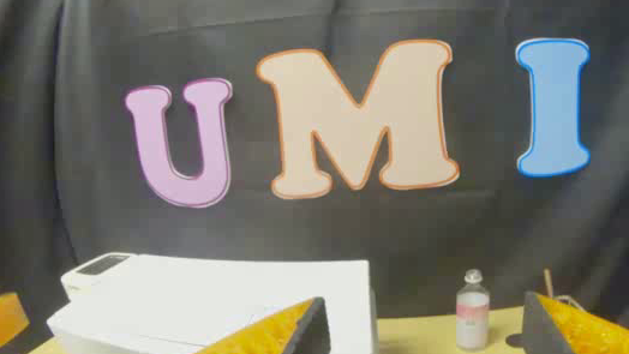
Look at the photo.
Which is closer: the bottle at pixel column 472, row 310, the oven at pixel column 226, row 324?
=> the oven
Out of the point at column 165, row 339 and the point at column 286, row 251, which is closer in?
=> the point at column 165, row 339
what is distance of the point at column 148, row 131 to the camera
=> 809 mm
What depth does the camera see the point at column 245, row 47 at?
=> 716 mm
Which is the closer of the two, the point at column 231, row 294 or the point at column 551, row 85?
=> the point at column 231, row 294
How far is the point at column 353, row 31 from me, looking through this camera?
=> 660 mm
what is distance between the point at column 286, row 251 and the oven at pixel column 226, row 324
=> 369 mm
